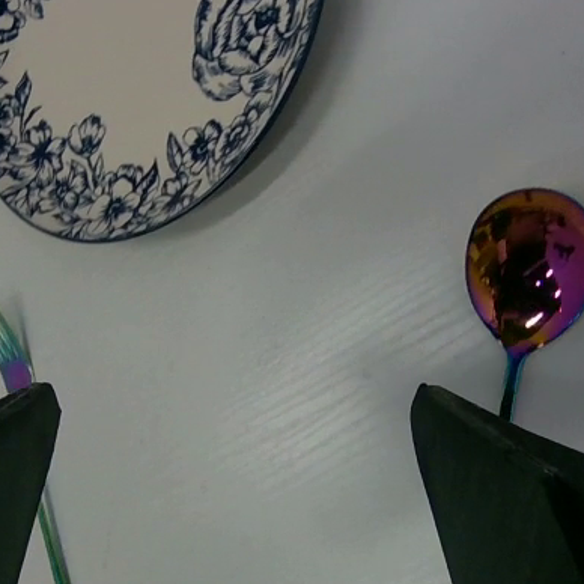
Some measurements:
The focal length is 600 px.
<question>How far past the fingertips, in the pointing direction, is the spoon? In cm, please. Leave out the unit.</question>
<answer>5.1</answer>
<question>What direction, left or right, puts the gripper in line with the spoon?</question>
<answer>right</answer>
